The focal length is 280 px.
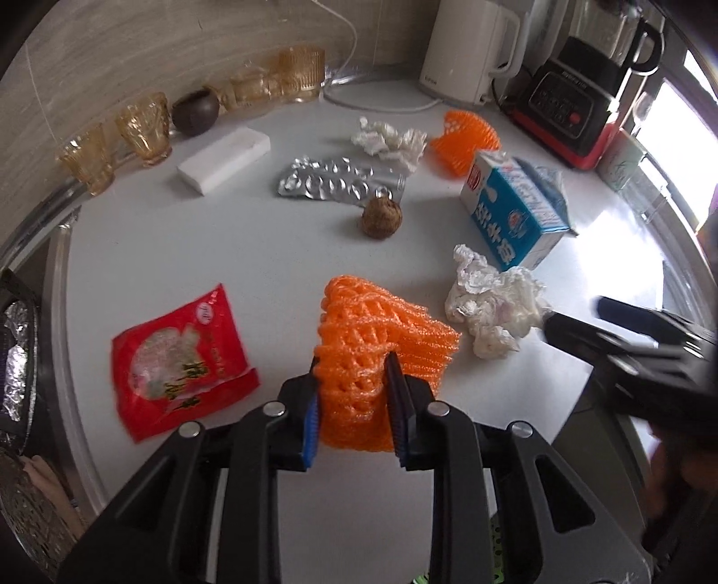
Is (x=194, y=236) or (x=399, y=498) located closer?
(x=399, y=498)

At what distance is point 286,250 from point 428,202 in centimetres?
14.7

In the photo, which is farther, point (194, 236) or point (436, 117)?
point (436, 117)

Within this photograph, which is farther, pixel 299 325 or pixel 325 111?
pixel 325 111

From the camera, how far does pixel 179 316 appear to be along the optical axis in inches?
6.94

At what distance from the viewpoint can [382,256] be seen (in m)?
0.220

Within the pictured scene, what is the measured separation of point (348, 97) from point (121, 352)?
0.471 meters

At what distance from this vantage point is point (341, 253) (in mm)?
218

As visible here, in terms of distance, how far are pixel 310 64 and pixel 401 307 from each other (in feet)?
1.359

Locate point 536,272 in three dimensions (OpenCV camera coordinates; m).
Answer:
(0.179, -0.021, 0.229)

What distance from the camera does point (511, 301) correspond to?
0.600ft

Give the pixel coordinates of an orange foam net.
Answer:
[381, 324]

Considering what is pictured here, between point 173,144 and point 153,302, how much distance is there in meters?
0.269

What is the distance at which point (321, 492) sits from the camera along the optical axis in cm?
13.4

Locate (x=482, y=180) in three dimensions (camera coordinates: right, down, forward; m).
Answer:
(0.118, -0.103, 0.220)

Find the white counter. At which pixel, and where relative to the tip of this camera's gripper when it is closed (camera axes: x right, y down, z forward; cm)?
[225, 261], offset (-10.4, -6.1, 7.6)

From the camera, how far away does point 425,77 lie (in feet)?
1.342

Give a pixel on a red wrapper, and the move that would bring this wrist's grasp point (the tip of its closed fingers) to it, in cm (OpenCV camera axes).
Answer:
(179, 355), offset (-12.0, 0.8, 3.0)

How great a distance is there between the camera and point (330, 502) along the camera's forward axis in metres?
0.131

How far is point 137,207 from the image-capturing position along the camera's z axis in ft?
0.765
